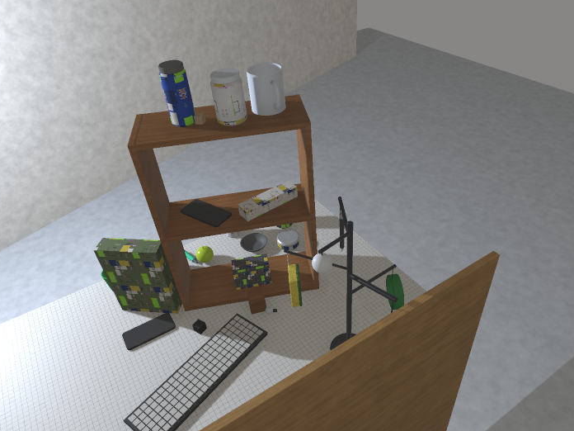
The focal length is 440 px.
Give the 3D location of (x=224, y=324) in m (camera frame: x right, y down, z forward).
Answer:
(-0.196, 0.344, 1.393)

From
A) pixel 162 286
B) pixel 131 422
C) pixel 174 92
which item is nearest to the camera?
pixel 174 92

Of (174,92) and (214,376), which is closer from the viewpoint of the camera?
(174,92)

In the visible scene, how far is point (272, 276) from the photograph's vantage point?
1539 millimetres

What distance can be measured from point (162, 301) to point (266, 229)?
51.2 centimetres

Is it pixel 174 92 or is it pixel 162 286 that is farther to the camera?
pixel 162 286

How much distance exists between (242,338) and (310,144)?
62.4cm

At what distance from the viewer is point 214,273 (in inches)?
61.94

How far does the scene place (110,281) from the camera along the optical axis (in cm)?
140.7

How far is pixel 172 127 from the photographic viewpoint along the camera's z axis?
1152 millimetres

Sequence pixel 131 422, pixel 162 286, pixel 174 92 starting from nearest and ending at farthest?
pixel 174 92
pixel 131 422
pixel 162 286

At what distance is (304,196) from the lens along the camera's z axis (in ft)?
4.51

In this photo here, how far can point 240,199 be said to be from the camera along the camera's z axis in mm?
1398

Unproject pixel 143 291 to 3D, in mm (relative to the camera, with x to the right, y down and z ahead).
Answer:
(-456, 242, 1417)

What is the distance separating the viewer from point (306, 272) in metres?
1.54

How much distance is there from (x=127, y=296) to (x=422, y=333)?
92.4 cm

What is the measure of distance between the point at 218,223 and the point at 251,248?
40.2cm

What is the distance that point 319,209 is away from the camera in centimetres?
184.4

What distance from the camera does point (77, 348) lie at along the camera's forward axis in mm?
1386

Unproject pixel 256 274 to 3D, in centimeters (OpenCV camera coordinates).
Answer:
(-10.3, 19.7, 147.4)

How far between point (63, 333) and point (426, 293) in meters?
1.14

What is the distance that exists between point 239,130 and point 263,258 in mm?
528
